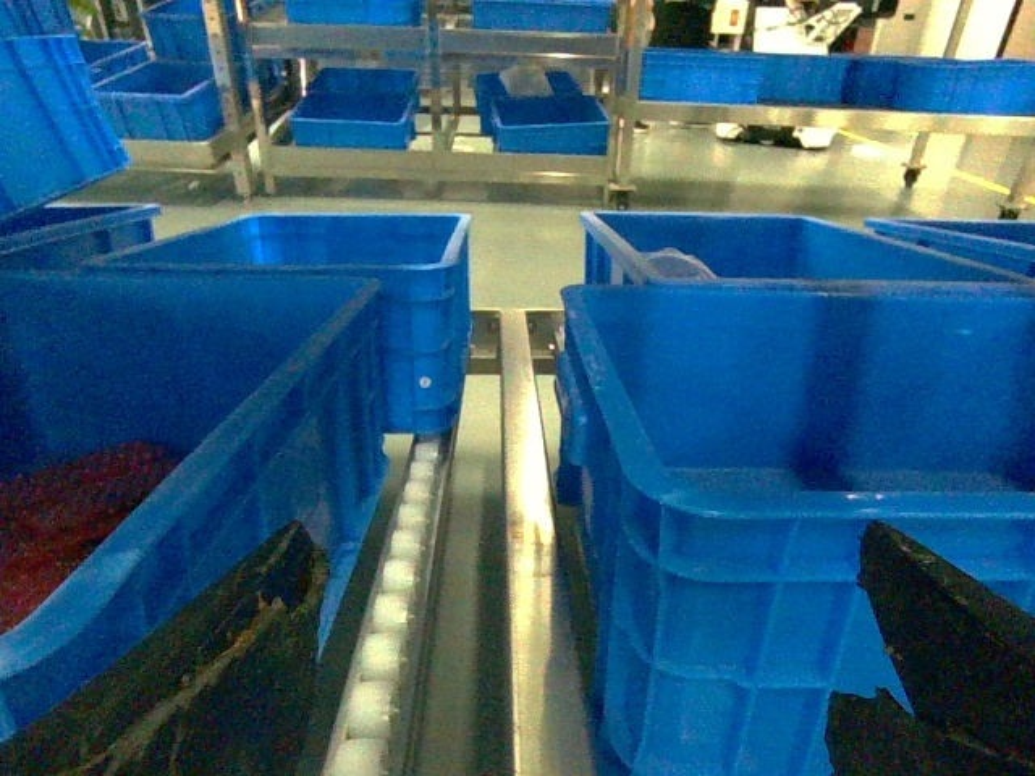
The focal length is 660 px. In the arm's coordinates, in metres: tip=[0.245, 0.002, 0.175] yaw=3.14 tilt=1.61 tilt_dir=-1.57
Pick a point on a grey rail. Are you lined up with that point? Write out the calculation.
Grey rail: pixel (521, 535)
Going straight down, the gripper lands: below the image
Offset right in the image ≈ -0.015 m
Offset up in the image ≈ 0.302 m
Image right, in the arm's axes = (cos(yaw), sin(yaw)) = (cos(3.14), sin(3.14)) = (-1.000, 0.002)
Image up, in the arm's axes = (-sin(yaw), cos(yaw)) = (-0.002, -1.000)
Move = offset right · image right + offset up · image up = -0.015 · (-1.000, 0.002) + 0.302 · (-0.002, -1.000) = (0.014, -0.302) m
Goal = tip + move = (0.245, 0.002) + (0.014, -0.302) = (0.259, -0.300) m
Length of the move = √(0.014² + (-0.302)²) = 0.302 m
Lined up (within 0.02 m)? 0.302 ≥ 0.02, so no
